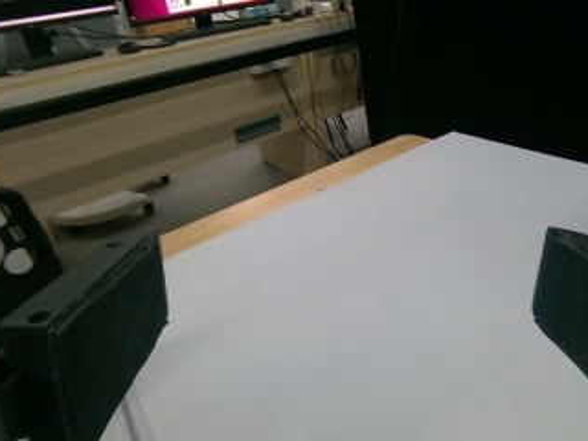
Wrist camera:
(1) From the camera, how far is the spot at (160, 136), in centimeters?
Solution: 143.6 centimeters
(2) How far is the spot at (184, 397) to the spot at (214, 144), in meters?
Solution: 1.344 meters
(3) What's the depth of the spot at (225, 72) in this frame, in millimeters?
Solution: 1129 millimeters
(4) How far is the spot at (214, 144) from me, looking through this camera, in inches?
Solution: 61.1 inches
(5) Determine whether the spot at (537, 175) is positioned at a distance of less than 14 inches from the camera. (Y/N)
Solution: N
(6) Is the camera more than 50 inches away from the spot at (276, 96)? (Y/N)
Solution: Y
